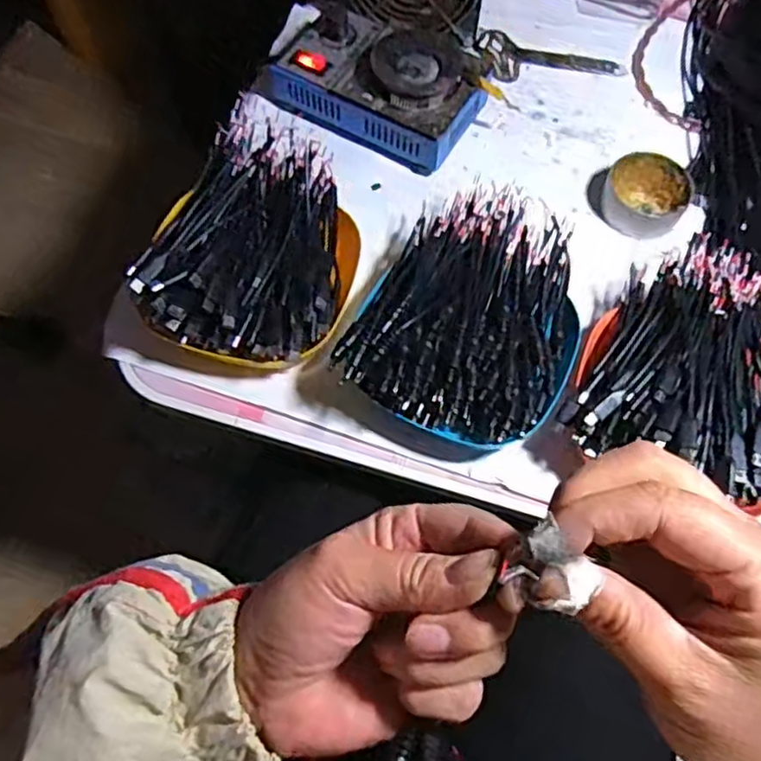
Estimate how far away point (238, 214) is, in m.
0.440
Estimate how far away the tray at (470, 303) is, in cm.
45.0
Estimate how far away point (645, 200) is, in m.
0.518
